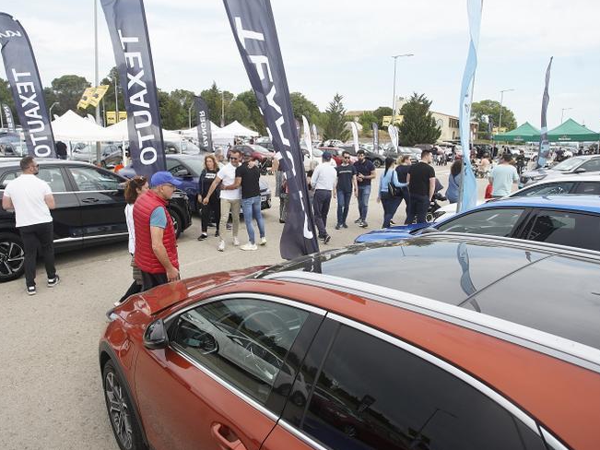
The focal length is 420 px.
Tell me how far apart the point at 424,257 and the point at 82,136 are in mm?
15665

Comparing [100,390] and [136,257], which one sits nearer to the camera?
[100,390]

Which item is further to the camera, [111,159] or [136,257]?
[111,159]

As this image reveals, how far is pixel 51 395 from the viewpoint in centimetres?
330

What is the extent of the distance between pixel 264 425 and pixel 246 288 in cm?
63

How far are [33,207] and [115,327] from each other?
3.25 m

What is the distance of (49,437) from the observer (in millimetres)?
2851

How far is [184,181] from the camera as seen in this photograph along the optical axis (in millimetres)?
10105

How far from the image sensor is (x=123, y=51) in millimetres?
7160

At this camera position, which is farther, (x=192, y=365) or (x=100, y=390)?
(x=100, y=390)

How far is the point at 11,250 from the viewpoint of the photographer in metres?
5.80

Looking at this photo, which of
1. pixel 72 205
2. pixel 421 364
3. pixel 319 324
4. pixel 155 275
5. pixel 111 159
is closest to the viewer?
pixel 421 364

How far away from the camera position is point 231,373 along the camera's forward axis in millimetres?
1927

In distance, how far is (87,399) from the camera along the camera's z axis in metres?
3.26

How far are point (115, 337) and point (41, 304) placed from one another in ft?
9.90

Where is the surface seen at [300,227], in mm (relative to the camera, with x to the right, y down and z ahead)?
(6, 26, 4673)

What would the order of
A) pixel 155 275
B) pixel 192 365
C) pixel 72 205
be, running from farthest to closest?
1. pixel 72 205
2. pixel 155 275
3. pixel 192 365

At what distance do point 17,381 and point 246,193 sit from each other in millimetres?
4677

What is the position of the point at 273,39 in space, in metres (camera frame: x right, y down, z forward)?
(-0.29, -2.02, 4.53)

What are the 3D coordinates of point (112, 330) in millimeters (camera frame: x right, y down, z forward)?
(-1300, 733, 2839)

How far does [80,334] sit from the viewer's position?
4303 mm

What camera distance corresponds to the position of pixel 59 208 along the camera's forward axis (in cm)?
630

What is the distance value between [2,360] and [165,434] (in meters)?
2.66
